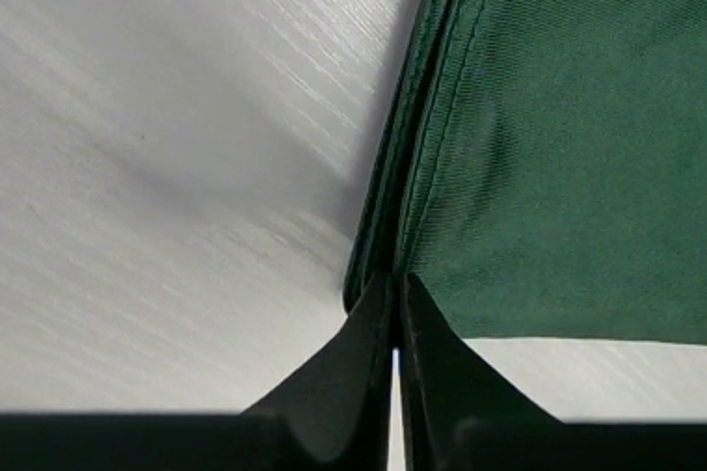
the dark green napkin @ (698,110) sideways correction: 7 centimeters right
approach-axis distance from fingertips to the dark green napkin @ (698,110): 4 centimeters
